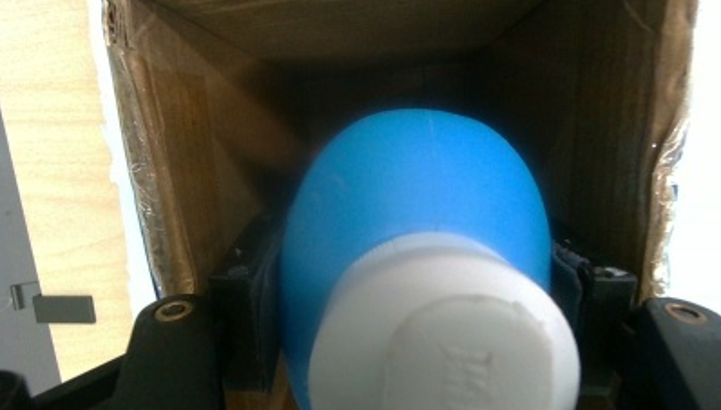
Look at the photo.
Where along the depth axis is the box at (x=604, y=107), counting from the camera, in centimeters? 8.4 cm
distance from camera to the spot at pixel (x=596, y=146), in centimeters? 8.7 cm
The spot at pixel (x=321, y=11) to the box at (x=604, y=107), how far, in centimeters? 6.3 cm
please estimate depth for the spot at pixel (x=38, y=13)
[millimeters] 250 mm
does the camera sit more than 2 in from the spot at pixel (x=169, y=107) Yes
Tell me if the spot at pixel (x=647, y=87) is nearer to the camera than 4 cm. No
